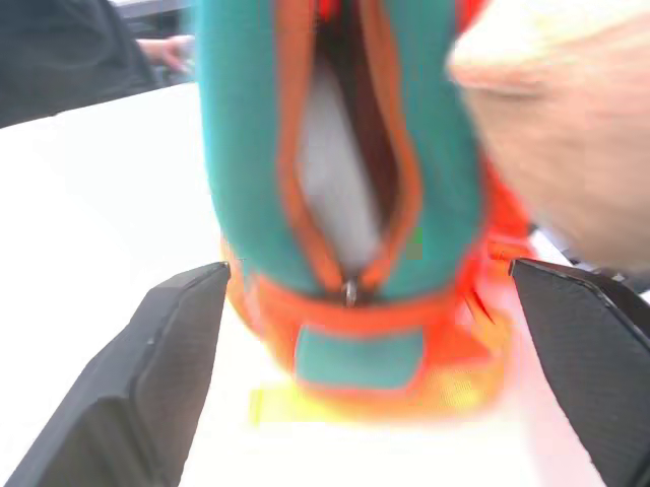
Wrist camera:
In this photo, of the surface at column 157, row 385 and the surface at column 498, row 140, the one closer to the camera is the surface at column 157, row 385.
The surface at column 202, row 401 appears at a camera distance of eight centimetres.
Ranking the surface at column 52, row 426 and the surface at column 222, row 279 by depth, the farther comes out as the surface at column 222, row 279.
